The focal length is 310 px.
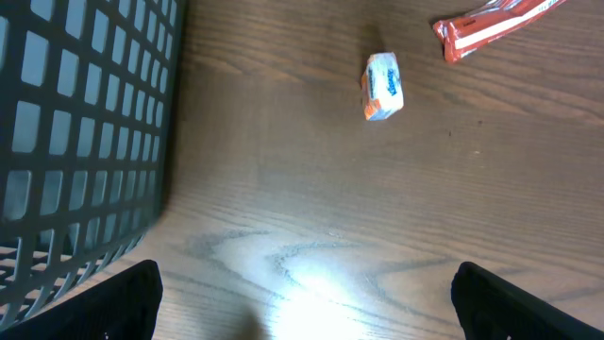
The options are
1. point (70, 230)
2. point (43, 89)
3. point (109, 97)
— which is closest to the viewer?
point (43, 89)

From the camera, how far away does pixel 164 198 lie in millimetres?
373

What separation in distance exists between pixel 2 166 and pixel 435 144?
37.1cm

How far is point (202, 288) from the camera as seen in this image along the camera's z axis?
0.37m

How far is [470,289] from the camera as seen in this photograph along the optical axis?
85 mm

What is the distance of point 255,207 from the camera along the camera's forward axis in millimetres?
369

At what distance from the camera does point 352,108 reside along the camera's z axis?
366mm

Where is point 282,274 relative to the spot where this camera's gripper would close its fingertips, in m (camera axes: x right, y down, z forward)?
(-0.025, 0.090, 0.271)

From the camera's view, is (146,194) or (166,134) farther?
(166,134)

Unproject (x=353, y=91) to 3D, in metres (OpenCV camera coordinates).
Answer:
(0.059, -0.095, 0.367)

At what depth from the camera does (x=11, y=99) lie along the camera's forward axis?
147mm

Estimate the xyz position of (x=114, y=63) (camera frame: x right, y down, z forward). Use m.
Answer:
(-0.142, -0.080, 0.227)

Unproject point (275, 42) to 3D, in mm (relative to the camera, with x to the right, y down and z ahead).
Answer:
(-35, -155, 371)

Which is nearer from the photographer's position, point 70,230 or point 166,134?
point 70,230

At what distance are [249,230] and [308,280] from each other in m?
0.09

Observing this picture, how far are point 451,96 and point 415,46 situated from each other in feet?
0.24

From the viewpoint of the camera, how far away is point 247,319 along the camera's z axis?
1.202ft

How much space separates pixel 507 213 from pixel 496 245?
0.04 meters

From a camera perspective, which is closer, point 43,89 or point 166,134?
point 43,89

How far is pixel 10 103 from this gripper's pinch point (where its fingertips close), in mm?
164

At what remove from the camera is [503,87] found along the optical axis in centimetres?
35.9

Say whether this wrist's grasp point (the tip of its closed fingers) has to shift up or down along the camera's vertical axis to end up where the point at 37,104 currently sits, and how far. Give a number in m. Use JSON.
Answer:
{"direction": "up", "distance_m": 0.069}

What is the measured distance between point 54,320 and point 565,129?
0.47 m

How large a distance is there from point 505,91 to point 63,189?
1.434 feet

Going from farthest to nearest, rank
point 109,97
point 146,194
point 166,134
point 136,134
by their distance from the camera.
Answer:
point 166,134 → point 146,194 → point 136,134 → point 109,97

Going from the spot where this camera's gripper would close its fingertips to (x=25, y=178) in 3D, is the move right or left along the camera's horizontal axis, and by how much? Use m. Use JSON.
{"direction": "left", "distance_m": 0.147}

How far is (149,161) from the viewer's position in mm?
314
